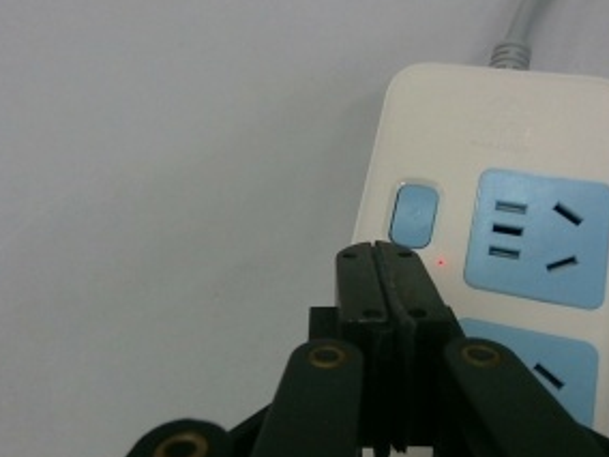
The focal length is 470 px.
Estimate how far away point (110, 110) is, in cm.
19.6
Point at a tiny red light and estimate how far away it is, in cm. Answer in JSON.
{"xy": [442, 260], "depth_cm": 12.5}
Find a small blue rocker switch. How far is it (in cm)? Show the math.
Position in the image: (414, 215)
Endpoints: (392, 212), (434, 219)
Apparent size = √((434 - 392)² + (219 - 212)²) = 43 px
True size ≈ 1.2 cm
Distance = focal length · true size / apparent size = 470 · 1.2 / 43 = 13.1 cm
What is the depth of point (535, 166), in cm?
12.7
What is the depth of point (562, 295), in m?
0.117
